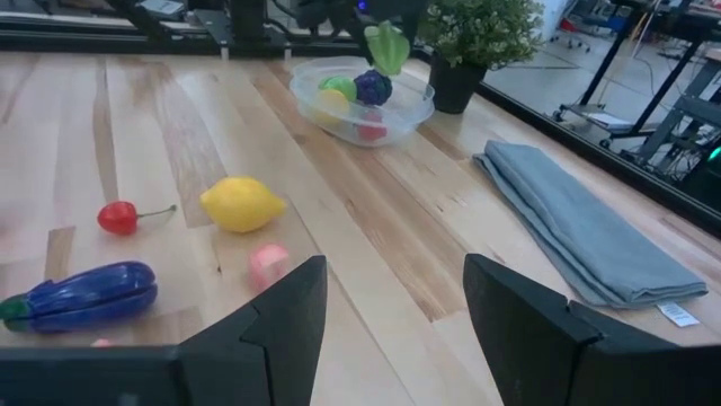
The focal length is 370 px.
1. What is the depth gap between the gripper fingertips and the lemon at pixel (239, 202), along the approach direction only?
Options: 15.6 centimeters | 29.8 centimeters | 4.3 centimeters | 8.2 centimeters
15.6 centimeters
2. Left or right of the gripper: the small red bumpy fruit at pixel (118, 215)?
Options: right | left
left
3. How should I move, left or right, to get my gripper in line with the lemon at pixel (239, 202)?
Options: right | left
left
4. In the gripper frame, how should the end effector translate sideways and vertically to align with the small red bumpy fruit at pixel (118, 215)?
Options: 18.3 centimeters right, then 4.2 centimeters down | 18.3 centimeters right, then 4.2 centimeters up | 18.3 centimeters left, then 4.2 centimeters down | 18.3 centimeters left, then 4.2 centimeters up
18.3 centimeters left, then 4.2 centimeters down
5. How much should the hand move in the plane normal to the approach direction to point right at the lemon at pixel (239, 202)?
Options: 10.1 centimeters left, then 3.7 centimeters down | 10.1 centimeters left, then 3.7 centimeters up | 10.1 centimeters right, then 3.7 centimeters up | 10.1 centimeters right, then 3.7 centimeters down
10.1 centimeters left, then 3.7 centimeters down
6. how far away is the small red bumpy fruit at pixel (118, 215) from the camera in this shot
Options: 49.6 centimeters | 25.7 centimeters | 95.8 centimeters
25.7 centimeters
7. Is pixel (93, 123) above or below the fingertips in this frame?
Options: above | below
above
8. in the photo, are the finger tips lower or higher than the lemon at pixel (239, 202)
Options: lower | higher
lower
